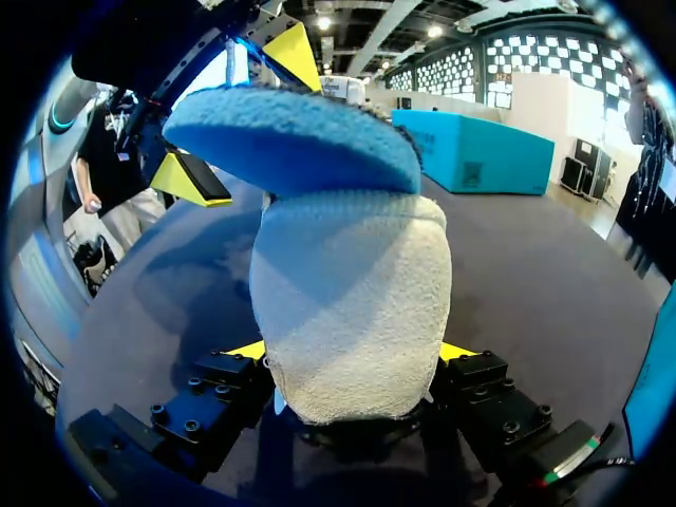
Distance of the spot at x=307, y=394 from the lens (centimetres)?
Answer: 6.8 centimeters
Let me know whether the spot at x=451, y=106 is farther from the camera than 1000 centimeters.
Answer: no
Tell me: the spot at x=412, y=279 or the spot at x=494, y=135, which is nearer the camera?
Answer: the spot at x=412, y=279
At what distance from the camera does the spot at x=307, y=385 appear (centimetres)?
Answer: 6.7 centimeters
